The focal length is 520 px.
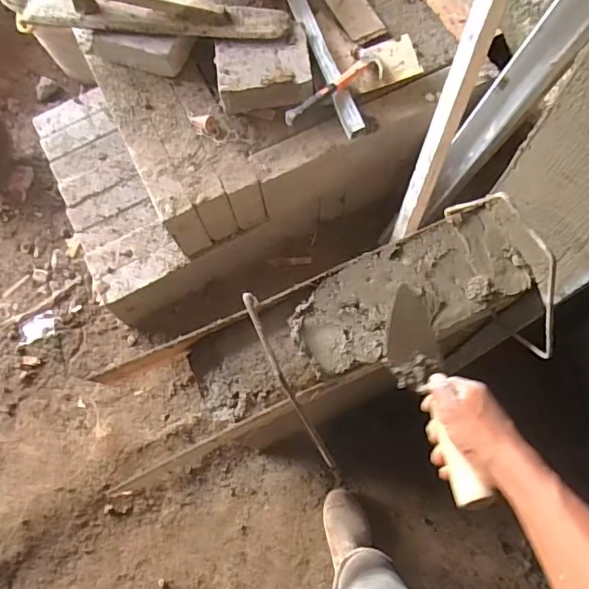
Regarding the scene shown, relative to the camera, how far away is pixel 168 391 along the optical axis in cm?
134.8

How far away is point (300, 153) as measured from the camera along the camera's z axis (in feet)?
3.681

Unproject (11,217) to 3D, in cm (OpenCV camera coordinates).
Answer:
(-84.3, -23.0, 154.6)

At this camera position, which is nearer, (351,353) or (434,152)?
(351,353)

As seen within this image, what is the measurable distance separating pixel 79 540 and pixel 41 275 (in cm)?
71.4

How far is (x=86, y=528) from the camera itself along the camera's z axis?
124.6 centimetres

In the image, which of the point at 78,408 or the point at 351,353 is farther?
the point at 78,408

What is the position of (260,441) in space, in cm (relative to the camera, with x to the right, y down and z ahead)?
(-8.6, 37.4, 132.0)

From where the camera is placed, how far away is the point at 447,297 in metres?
0.705

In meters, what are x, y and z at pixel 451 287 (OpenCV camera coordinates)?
(0.216, -0.009, 0.712)

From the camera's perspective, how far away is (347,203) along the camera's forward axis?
140.5 cm

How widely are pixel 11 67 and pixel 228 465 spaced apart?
144.5cm

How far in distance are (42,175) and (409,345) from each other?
1.363 metres

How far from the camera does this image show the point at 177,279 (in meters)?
1.339

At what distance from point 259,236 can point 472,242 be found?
28.29 inches

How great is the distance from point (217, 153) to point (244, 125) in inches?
3.54

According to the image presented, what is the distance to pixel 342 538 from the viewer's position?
3.914 feet

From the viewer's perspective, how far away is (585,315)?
1.180m

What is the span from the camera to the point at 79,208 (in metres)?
1.321

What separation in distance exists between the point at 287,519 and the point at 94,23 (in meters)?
1.229

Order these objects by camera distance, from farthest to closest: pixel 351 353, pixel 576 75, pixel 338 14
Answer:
pixel 338 14 → pixel 351 353 → pixel 576 75

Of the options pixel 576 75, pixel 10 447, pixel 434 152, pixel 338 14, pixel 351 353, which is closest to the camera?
pixel 576 75

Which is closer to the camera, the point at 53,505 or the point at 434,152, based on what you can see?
the point at 434,152
